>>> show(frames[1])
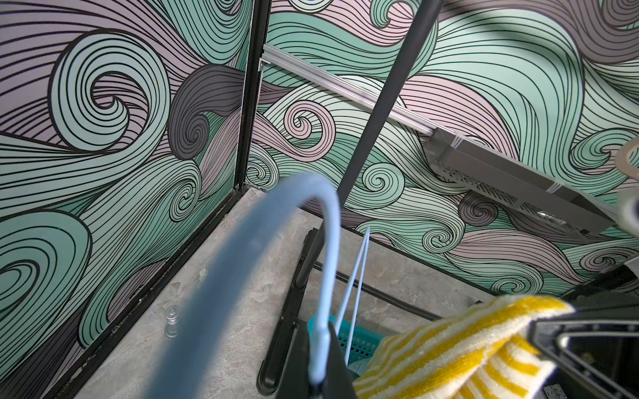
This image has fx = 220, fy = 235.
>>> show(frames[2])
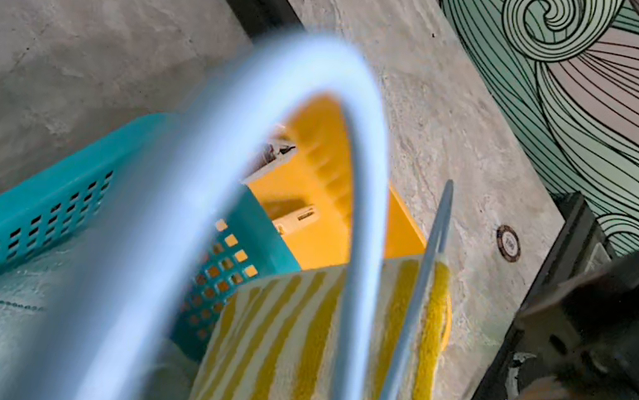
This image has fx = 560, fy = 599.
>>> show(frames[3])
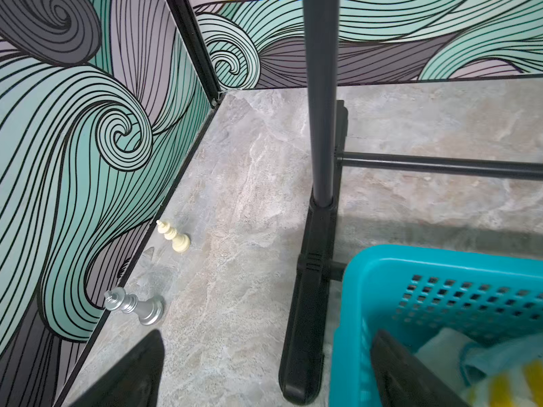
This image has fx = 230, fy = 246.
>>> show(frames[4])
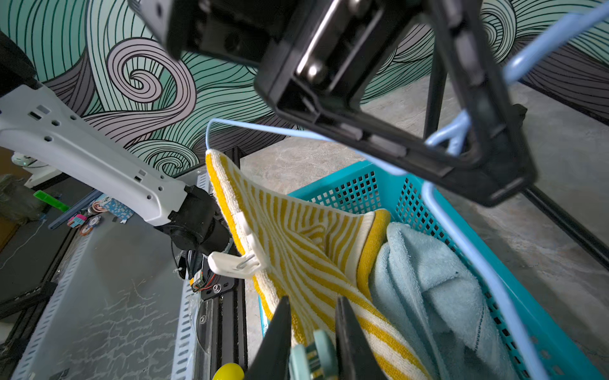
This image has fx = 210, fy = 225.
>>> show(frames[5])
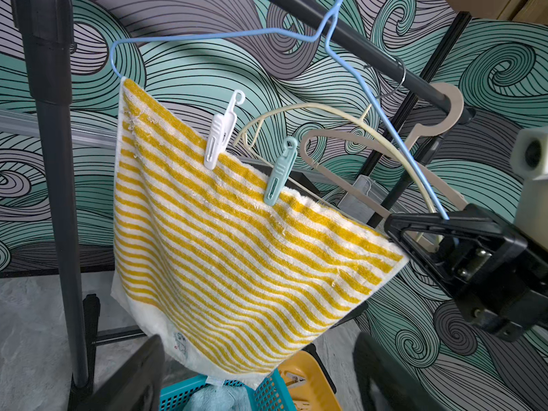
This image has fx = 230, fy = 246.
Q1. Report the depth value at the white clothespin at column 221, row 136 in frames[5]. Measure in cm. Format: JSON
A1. {"estimate_cm": 22.4}

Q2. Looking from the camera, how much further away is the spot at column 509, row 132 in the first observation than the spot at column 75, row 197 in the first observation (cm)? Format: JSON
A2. {"estimate_cm": 29.3}

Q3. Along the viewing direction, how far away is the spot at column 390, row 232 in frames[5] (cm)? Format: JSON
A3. {"estimate_cm": 22.0}

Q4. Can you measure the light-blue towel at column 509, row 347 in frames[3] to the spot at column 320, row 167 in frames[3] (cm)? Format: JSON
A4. {"estimate_cm": 19.1}

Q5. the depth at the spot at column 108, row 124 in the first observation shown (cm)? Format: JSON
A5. {"estimate_cm": 28.4}

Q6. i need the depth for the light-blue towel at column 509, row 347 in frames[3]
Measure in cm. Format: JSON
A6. {"estimate_cm": 16.7}

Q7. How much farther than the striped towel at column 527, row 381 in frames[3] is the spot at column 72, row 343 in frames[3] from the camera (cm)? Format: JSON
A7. {"estimate_cm": 18.7}

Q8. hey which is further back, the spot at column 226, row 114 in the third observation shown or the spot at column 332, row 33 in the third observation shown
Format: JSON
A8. {"estimate": "spot at column 226, row 114 in the third observation shown"}

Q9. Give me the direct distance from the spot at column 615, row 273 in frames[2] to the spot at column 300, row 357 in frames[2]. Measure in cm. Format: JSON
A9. {"estimate_cm": 16.0}

